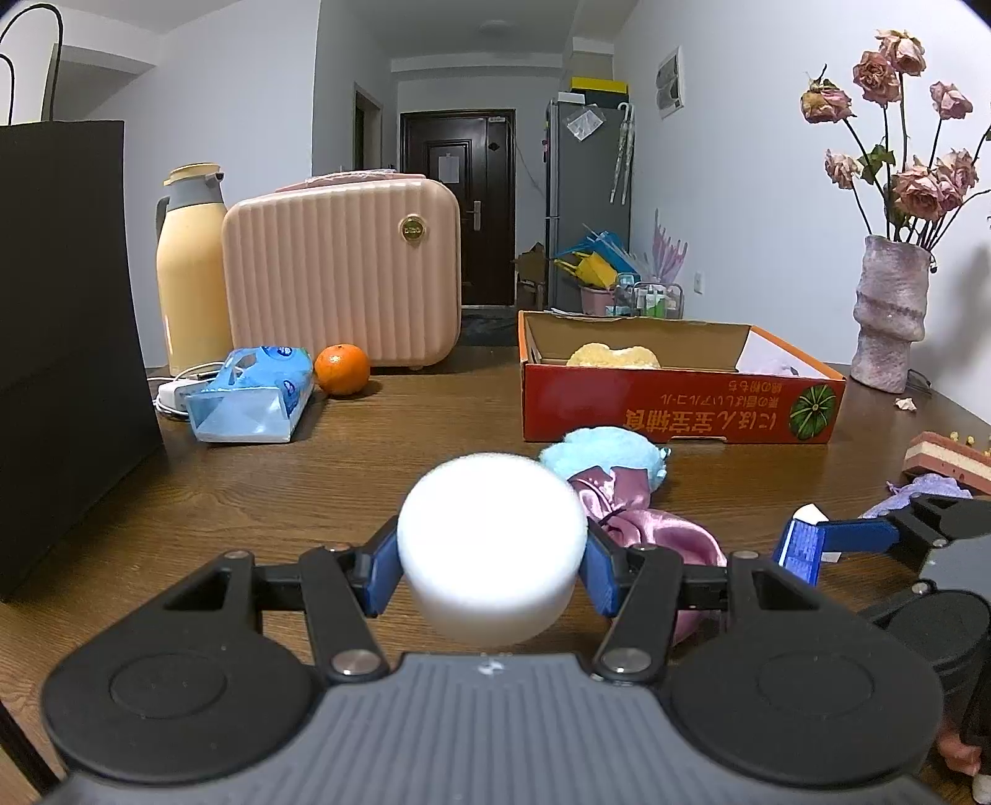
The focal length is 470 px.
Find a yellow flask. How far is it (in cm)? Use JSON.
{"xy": [191, 267], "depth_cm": 51.1}
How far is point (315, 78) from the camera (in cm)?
210.1
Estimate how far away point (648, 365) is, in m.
0.44
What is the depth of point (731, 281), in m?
1.52
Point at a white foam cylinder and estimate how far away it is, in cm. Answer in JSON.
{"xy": [493, 545], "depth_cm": 11.9}
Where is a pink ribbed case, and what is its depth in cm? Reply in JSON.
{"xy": [340, 272], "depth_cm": 51.0}
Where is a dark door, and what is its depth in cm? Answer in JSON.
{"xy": [490, 248], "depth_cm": 463.0}
